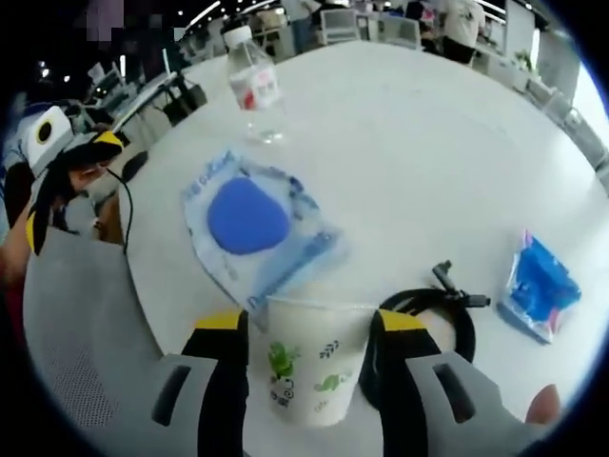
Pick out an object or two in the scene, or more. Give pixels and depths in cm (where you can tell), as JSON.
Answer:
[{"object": "white table", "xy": [409, 152], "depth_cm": 22.4}, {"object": "blue pouch", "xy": [249, 228], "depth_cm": 19.3}, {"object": "bottle", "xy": [253, 86], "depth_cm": 19.4}, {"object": "small blue packet", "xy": [540, 288]}, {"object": "black coiled cable", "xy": [440, 314]}]

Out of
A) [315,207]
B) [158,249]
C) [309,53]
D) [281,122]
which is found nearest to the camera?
[315,207]

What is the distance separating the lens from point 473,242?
15.3cm

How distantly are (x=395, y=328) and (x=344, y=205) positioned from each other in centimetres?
13.8

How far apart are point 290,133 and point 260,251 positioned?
0.190 meters

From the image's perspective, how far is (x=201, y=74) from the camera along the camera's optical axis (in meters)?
1.284

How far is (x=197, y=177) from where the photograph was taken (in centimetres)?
27.5

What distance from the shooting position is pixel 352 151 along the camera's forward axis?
0.238 meters

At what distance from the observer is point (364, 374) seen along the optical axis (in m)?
0.115

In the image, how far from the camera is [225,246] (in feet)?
0.616

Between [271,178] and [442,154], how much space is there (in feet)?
0.737

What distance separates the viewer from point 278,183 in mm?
229

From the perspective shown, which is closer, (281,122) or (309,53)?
(281,122)

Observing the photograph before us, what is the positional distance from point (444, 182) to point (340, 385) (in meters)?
0.224

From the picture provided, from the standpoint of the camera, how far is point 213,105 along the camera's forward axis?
0.442 metres

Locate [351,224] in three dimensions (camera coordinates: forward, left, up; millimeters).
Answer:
(189, -41, 0)

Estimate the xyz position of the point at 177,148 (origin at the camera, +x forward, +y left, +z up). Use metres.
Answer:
(0.354, 0.289, 0.169)

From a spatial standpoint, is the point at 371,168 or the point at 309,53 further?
the point at 309,53
